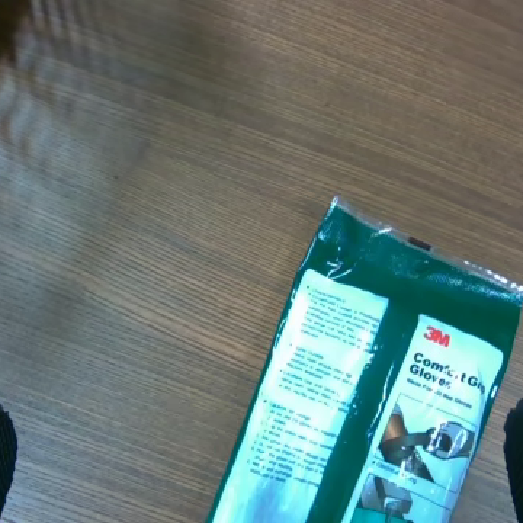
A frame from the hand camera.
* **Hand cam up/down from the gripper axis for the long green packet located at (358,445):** Down
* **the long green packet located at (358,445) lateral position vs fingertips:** Right: 2.1 inches
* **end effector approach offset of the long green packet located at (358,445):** 4.6 inches
